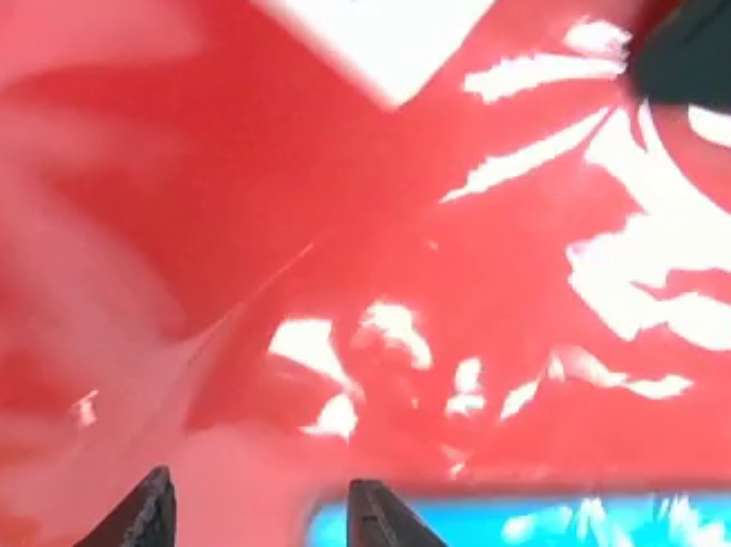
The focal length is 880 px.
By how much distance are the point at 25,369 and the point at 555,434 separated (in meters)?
0.150

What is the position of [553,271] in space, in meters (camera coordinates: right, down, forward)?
(0.049, 0.000, 0.236)

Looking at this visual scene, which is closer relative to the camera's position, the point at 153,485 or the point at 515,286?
the point at 153,485

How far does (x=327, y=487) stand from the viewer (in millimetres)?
252

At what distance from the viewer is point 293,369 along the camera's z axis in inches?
9.48

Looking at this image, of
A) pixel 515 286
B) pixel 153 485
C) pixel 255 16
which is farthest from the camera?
pixel 515 286

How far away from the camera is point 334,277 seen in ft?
0.766

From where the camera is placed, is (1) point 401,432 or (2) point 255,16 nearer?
(2) point 255,16

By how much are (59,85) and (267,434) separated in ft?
0.355

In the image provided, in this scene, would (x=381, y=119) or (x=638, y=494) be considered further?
(x=638, y=494)

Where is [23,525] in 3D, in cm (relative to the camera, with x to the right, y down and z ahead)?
(-10.4, 7.6, 25.3)

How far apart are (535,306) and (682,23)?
0.260ft

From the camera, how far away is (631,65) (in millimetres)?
219

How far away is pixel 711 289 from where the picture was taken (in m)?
0.235

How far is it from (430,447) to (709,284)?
8.5 cm

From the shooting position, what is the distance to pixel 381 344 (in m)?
0.240

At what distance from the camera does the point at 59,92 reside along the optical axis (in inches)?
8.65

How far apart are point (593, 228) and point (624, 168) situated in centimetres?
1.6

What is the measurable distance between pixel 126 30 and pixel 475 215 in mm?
98

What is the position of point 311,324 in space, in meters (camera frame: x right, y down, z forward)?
(-0.015, 0.014, 0.237)

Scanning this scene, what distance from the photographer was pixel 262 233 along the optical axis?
229 mm

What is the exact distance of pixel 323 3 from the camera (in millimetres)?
216

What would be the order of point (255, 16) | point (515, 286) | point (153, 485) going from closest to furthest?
point (153, 485) → point (255, 16) → point (515, 286)
